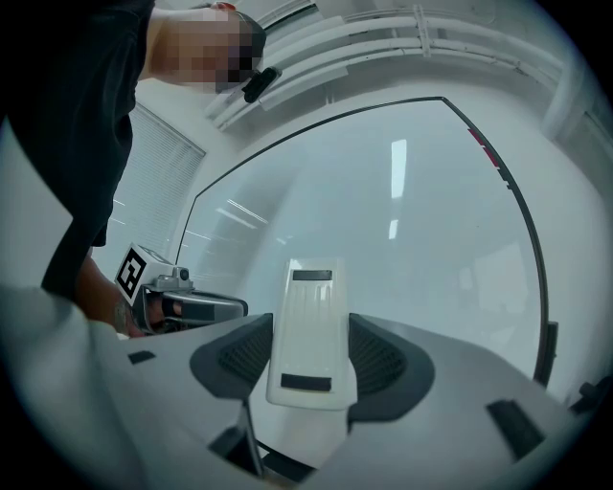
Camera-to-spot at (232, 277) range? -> 34.2 cm
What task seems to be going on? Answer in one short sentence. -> A pale object with dark strips is being held in a gripper near a whiteboard.
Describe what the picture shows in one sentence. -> A fisheye view shows a gripper holding a pale rectangular object with two dark strips in front of a large whiteboard, while a person in dark clothing stands on the left with another gripper device.
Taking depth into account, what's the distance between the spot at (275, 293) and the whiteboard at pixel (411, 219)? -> 27.1 cm
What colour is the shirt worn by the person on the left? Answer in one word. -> Black
